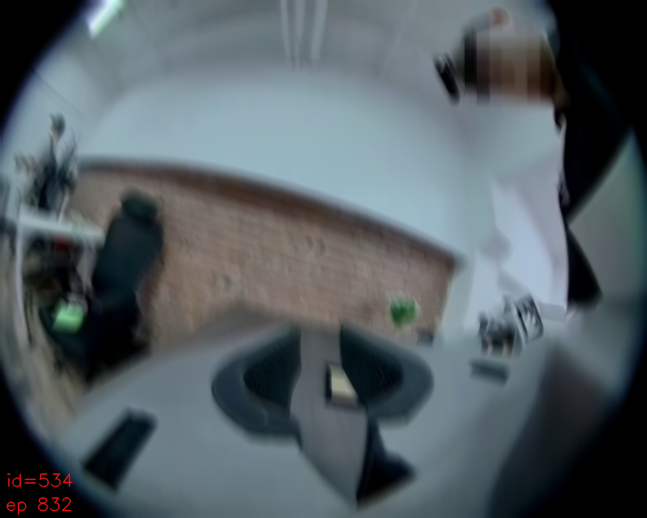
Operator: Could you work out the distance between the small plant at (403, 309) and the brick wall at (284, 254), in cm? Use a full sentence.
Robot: The straight-line distance between the small plant at (403, 309) and the brick wall at (284, 254) is 69.8 centimeters.
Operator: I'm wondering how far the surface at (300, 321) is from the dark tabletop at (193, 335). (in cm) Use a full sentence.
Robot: The actual distance between the dark tabletop at (193, 335) and the surface at (300, 321) is close to 56.2 centimeters.
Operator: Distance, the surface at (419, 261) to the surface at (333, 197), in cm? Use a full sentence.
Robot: Measured point to point, the surface at (419, 261) and the surface at (333, 197) are 74.3 centimeters apart.
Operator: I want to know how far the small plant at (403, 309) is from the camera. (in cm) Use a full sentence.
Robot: In this image, the depth of the small plant at (403, 309) is roughly 68.7 centimeters.
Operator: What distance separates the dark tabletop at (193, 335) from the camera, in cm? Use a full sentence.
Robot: Along the camera's viewing axis, the dark tabletop at (193, 335) is 36.7 centimeters out.
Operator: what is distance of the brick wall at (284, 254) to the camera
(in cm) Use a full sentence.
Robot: From the lens, the brick wall at (284, 254) is about 85.3 centimeters away.
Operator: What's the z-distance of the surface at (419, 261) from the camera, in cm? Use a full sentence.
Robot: The distance between the lens and the surface at (419, 261) is 97.0 centimeters.
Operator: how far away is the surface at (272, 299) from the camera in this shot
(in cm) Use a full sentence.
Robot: From where the picture was taken, the surface at (272, 299) is about 82.3 centimeters away.
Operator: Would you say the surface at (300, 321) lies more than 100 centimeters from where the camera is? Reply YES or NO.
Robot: NO
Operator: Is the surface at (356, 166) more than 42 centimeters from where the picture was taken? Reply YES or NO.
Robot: YES
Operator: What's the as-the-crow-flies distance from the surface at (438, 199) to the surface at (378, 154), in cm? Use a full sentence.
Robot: distance from the surface at (438, 199) to the surface at (378, 154) is roughly 51.8 centimeters
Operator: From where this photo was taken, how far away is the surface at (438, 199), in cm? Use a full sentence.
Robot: The surface at (438, 199) sits 87.7 centimeters from the camera.
